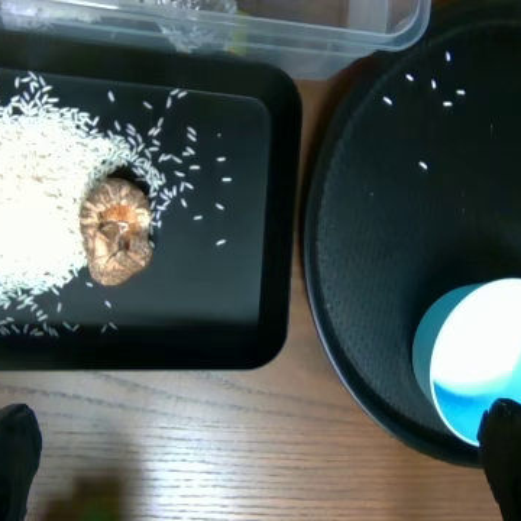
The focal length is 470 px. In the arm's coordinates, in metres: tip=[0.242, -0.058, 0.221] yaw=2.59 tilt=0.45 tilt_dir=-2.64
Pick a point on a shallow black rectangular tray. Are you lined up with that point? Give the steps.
Shallow black rectangular tray: at (201, 310)
Where the gripper would land: (181, 287)
Error right in the picture ≈ 0.014 m
Error up in the picture ≈ -0.016 m
Picture right, in the arm's axes = (cos(yaw), sin(yaw)) = (cos(2.59), sin(2.59)) = (-0.852, 0.524)
Picture up, in the arm's axes = (-sin(yaw), cos(yaw)) = (-0.524, -0.852)
Move = error right · picture right + error up · picture up = 0.014 · (-0.852, 0.524) + (-0.016) · (-0.524, -0.852) = (-0.004, 0.021) m
Target = tip + move = (0.242, -0.058) + (-0.004, 0.021) = (0.238, -0.037) m
Distance to move = √((-0.004)² + 0.021²) = 0.021 m
Lined up (within 0.02 m)? 0.021 ≥ 0.02, so no
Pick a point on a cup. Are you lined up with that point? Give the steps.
Cup: at (497, 342)
Where the gripper would land: (181, 287)
Error right in the picture ≈ 0.239 m
Error up in the picture ≈ -0.047 m
Picture right, in the arm's axes = (cos(yaw), sin(yaw)) = (cos(2.59), sin(2.59)) = (-0.852, 0.524)
Picture up, in the arm's axes = (-sin(yaw), cos(yaw)) = (-0.524, -0.852)
Move = error right · picture right + error up · picture up = 0.239 · (-0.852, 0.524) + (-0.047) · (-0.524, -0.852) = (-0.179, 0.165) m
Target = tip + move = (0.242, -0.058) + (-0.179, 0.165) = (0.063, 0.107) m
Distance to move = √((-0.179)² + 0.165²) = 0.243 m
Lined up (within 0.02 m)? 0.243 ≥ 0.02, so no
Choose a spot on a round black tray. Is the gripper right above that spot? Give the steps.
Round black tray: at (486, 188)
Where the gripper would land: (181, 287)
Error right in the picture ≈ 0.232 m
Error up in the picture ≈ 0.071 m
Picture right, in the arm's axes = (cos(yaw), sin(yaw)) = (cos(2.59), sin(2.59)) = (-0.852, 0.524)
Picture up, in the arm's axes = (-sin(yaw), cos(yaw)) = (-0.524, -0.852)
Move = error right · picture right + error up · picture up = 0.232 · (-0.852, 0.524) + 0.071 · (-0.524, -0.852) = (-0.235, 0.061) m
Target = tip + move = (0.242, -0.058) + (-0.235, 0.061) = (0.007, 0.003) m
Distance to move = √((-0.235)² + 0.061²) = 0.243 m
Lined up (within 0.02 m)? 0.243 ≥ 0.02, so no
